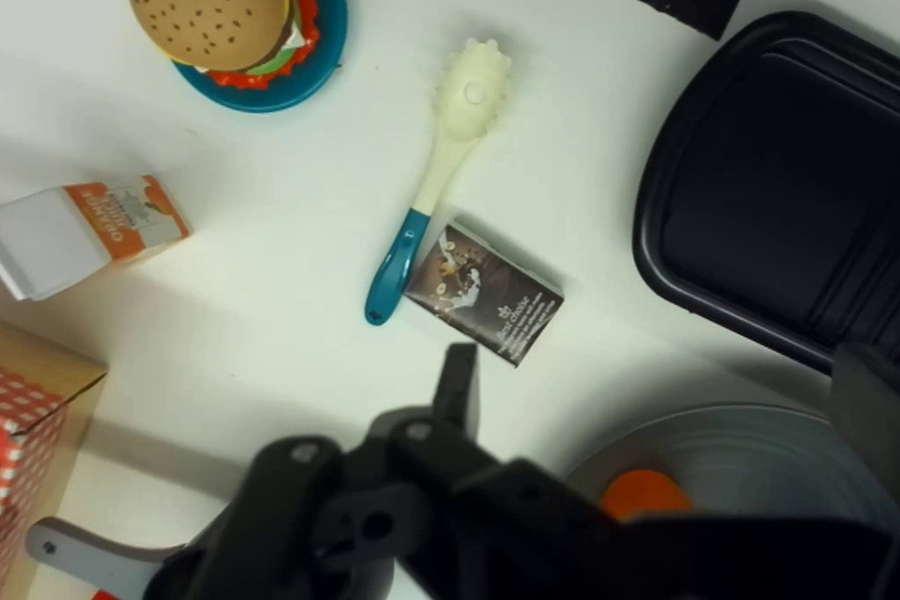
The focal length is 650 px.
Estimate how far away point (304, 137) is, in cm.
34.9
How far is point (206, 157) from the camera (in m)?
0.353
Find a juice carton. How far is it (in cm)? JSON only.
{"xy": [79, 234], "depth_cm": 27.9}
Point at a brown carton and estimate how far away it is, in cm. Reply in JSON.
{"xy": [487, 292], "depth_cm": 34.9}
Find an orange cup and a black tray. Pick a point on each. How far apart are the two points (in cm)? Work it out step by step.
Orange cup: pixel (644, 492), depth ≈ 35.8 cm
Black tray: pixel (826, 181), depth ≈ 34.1 cm
Offset across the image ≈ 19.2 cm
Depth offset = 35.8 − 34.1 = 1.7 cm
Distance = √(offset across the image² + depth offset²) = √(19.2² + 1.7²) = 19.3 cm
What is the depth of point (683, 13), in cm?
32.8
